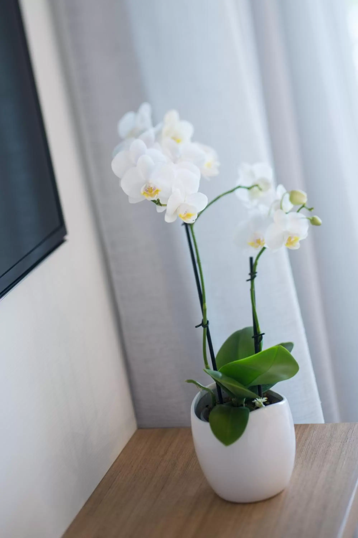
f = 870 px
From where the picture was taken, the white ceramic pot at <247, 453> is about 1089 mm away.
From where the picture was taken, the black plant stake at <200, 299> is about 1189 mm away.
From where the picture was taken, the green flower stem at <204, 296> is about 1148 mm away.
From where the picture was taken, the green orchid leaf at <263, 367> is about 1100 mm away.
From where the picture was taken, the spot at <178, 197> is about 1066 mm away.
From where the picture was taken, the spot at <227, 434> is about 1081 mm away.
